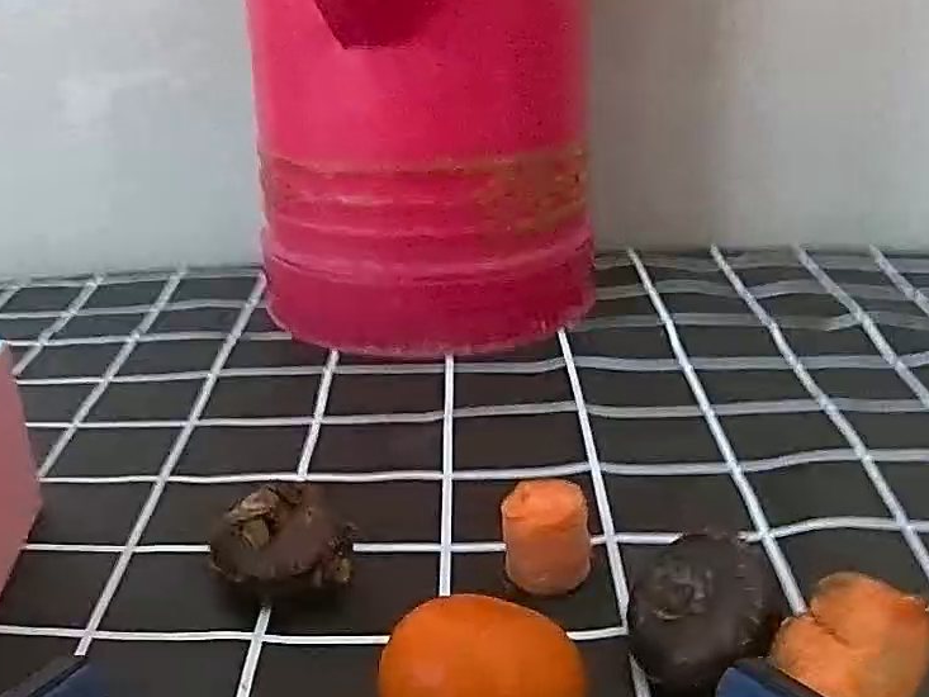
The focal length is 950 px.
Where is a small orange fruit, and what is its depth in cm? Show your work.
Location: (479, 681)
Endpoints: (379, 690), (584, 690)
Size in the image = 584 - 379 = 205 px
Real size ≈ 4.0 cm
Distance from the camera = focal length · real size / size in the image = 950 · 4.0 / 205 = 18.5 cm
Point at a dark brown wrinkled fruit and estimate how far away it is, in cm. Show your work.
Location: (283, 544)
Endpoints: (210, 559), (349, 527)
Size in the image = √((349 - 210)² + (559 - 527)²) = 143 px
Real size ≈ 3.7 cm
Distance from the camera = focal length · real size / size in the image = 950 · 3.7 / 143 = 24.6 cm
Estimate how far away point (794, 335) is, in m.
0.376
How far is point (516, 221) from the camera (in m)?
0.360
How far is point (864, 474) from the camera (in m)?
0.280
